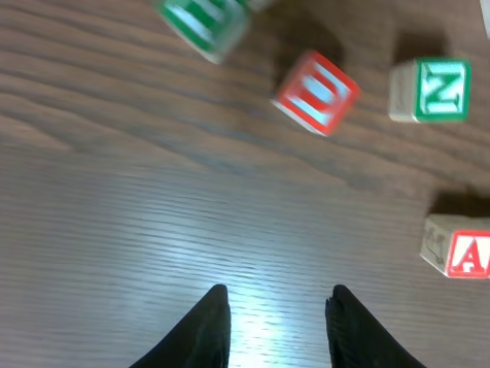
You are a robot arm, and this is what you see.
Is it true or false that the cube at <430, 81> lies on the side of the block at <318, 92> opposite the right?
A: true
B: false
B: false

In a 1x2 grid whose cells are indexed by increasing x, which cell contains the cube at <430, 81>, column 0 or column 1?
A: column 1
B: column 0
A: column 1

